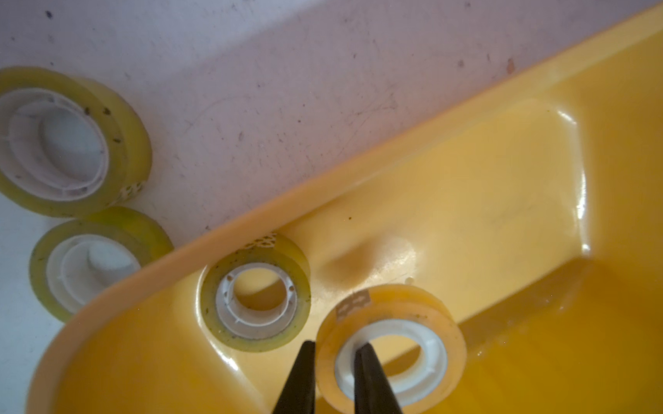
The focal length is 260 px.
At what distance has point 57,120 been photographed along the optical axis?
0.099 metres

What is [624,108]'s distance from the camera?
0.384 ft

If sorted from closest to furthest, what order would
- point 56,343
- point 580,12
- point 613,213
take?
point 56,343
point 580,12
point 613,213

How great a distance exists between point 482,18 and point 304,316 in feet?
0.489

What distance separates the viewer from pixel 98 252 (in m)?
0.115

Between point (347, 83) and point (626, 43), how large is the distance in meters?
0.084

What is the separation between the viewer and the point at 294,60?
0.359 feet

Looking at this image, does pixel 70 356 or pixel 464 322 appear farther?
pixel 464 322

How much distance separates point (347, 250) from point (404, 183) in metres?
0.042

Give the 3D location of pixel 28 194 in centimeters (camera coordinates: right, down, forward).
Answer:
(-10.7, -0.4, 9.2)

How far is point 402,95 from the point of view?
120 millimetres

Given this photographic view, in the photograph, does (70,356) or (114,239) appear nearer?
(70,356)

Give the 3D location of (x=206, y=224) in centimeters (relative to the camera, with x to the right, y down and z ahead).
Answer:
(-5.8, 0.8, 12.1)

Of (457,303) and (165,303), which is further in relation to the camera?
(457,303)

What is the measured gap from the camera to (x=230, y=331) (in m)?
0.117

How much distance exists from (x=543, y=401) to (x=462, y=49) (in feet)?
0.587

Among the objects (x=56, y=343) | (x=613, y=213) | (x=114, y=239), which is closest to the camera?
(x=56, y=343)

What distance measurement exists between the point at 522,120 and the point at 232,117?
138 millimetres

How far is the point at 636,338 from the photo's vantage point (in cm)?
14.3

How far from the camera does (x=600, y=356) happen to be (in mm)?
147

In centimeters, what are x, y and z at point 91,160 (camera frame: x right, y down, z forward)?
(-9.6, -1.7, 10.4)

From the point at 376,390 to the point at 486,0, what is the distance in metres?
0.150

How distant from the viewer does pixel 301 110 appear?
11.5 cm
